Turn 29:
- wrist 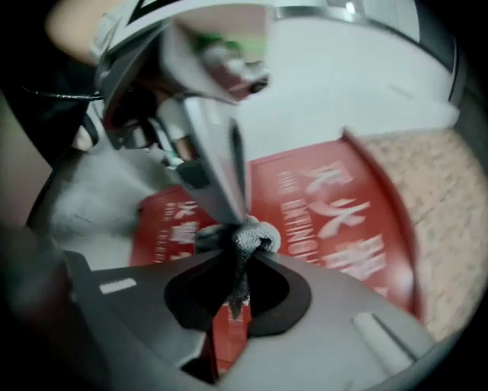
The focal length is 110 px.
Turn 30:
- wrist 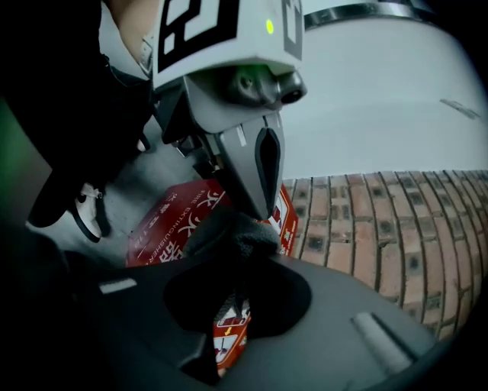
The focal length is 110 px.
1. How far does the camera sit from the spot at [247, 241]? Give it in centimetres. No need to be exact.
10 centimeters
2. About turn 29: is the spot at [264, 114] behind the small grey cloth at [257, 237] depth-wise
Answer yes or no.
yes
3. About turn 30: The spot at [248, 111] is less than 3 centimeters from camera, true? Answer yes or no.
no
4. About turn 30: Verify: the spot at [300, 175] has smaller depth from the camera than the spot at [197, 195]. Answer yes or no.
no
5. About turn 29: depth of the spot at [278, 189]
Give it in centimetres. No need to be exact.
17 centimeters
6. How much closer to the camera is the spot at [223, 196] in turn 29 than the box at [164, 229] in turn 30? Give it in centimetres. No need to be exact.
16 centimeters
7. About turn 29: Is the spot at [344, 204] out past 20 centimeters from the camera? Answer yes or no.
no
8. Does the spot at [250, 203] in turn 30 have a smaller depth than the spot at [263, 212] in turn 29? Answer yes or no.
yes
